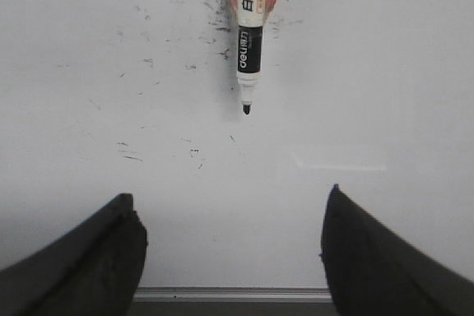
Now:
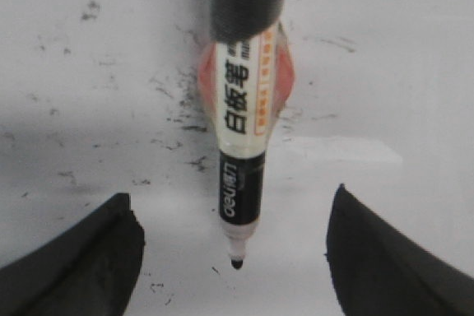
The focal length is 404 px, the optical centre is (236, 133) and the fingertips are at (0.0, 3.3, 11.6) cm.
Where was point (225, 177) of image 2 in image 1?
[241, 41]
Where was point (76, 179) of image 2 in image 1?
[153, 64]
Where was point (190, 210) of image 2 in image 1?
[219, 89]
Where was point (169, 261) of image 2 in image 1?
[203, 130]
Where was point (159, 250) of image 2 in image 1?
[197, 121]
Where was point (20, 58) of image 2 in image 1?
out of view
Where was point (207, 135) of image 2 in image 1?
[230, 34]
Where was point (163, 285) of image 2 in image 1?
[198, 151]
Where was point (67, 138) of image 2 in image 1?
[152, 35]
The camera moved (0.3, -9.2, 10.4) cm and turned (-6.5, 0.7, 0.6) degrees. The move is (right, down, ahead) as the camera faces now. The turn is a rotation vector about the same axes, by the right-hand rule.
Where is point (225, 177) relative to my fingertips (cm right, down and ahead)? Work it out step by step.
In image 1: (241, 41)
Lens distortion: small
Without the rotation = (241, 41) rotated by (6.5, -0.7, -0.6) degrees = (235, -9)
Parallax in y = -9 - 177 = -186 px
Pixels from centre = -9 - 133 = -142 px
Depth = (focal length × move down - pixels from centre × move ahead) / parallax = (404 × (-9.2) - (-142) × 10.4) / (-186) = (-3716.8 - (-1476.8)) / (-186) = -2240 / (-186) = 12.0 cm
Right of the camera = (x - centre x) × depth / focal length = (225 - 236) × 12.0 / 404 = -0.3 cm
Down from the camera = (y - centre y) × depth / focal length = (177 - 133) × 12.0 / 404 = 1.3 cm
From the fingertips = (right, down, depth) - fingertips = (-0.3, 1.3, 12.0) - (0.0, 3.3, 11.6) = (-0.3, -2.0, 0.4) cm
Would closing now pinch that exact spot? maybe
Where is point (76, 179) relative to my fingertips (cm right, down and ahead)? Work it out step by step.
In image 1: (153, 64)
Lens distortion: small
Without the rotation = (153, 64) rotated by (6.5, -0.7, -0.6) degrees = (145, 16)
Parallax in y = 16 - 179 = -163 px
Pixels from centre = 16 - 133 = -117 px
Depth = (focal length × move down - pixels from centre × move ahead) / parallax = (404 × (-9.2) - (-117) × 10.4) / (-163) = (-3716.8 - (-1216.8)) / (-163) = -2500 / (-163) = 15.3 cm
Right of the camera = (x - centre x) × depth / focal length = (76 - 236) × 15.3 / 404 = -6.1 cm
Down from the camera = (y - centre y) × depth / focal length = (179 - 133) × 15.3 / 404 = 1.7 cm
From the fingertips = (right, down, depth) - fingertips = (-6.1, 1.7, 15.3) - (0.0, 3.3, 11.6) = (-6.1, -1.6, 3.7) cm
Would closing now pinch that exact spot? no
